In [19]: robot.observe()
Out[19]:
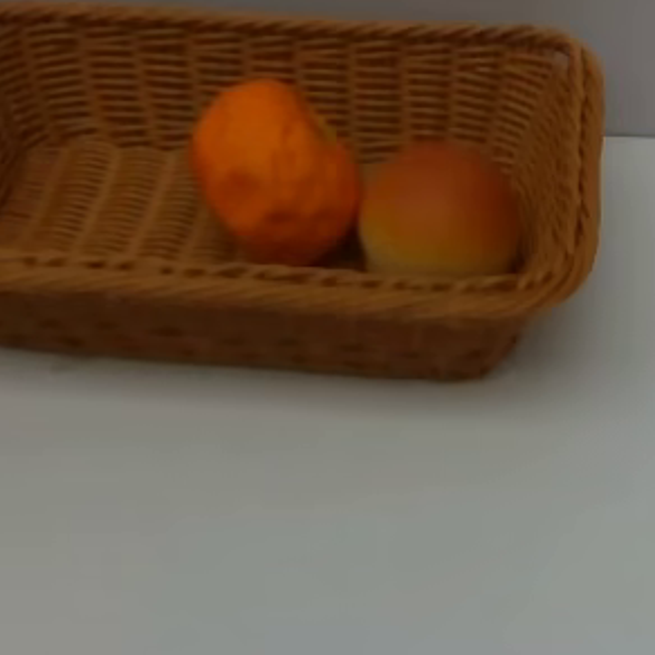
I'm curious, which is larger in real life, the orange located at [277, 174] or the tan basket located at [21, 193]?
The tan basket
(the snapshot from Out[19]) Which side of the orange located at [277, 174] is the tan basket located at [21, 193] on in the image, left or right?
Left
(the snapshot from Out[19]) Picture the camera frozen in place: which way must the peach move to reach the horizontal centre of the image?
Left
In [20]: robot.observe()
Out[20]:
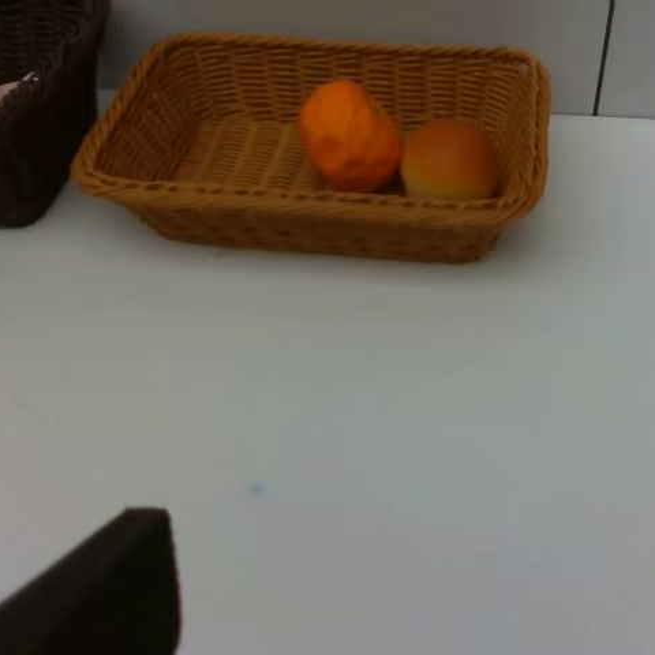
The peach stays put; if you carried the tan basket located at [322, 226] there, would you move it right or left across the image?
Right
